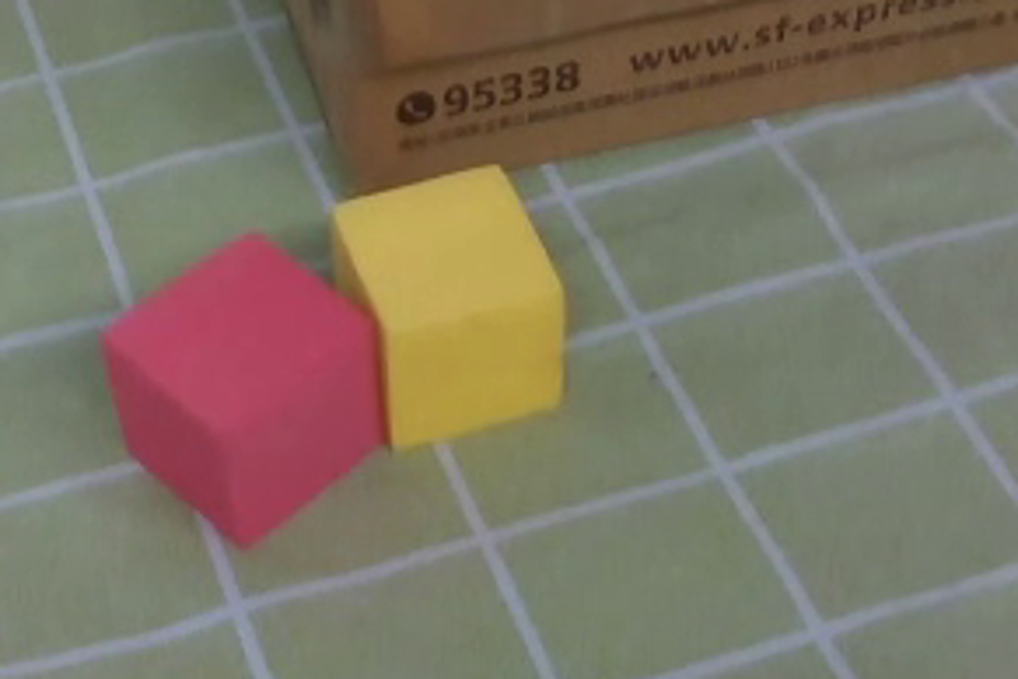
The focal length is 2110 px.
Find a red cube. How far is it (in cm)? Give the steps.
Location: (246, 369)
Edges: (173, 285), (327, 484)
Apparent size = sqrt((327 - 173)^2 + (484 - 285)^2) = 252 px
True size: about 4.9 cm
Depth = focal length * true size / apparent size = 2110 * 4.9 / 252 = 41.0 cm
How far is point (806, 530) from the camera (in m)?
0.40
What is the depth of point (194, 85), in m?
0.50
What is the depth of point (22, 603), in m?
0.40
